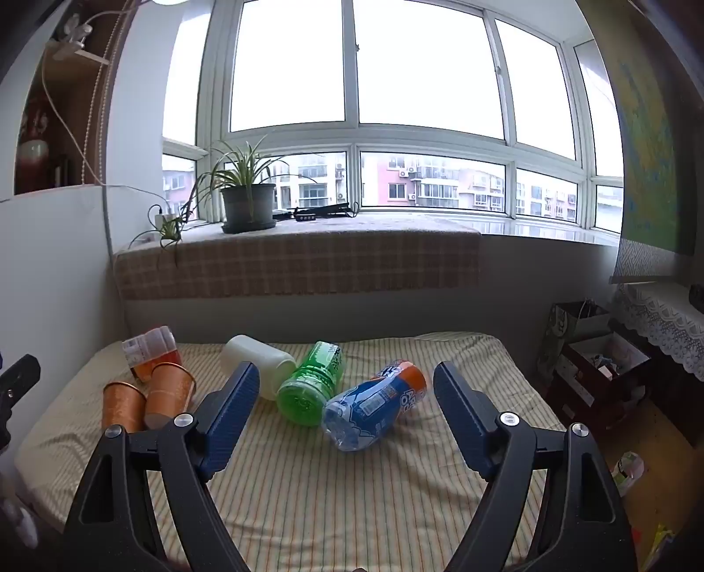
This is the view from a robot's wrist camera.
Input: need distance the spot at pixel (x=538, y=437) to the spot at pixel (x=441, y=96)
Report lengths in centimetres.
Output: Looks like 156.9 centimetres.
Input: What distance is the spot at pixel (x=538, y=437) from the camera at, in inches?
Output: About 2.5 inches.
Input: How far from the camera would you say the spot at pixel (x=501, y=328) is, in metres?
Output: It's about 0.639 metres away.
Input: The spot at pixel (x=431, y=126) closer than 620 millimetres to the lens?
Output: No.
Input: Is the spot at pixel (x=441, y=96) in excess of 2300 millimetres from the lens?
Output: No.
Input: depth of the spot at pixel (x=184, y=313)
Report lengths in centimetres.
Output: 58.3 centimetres, roughly.
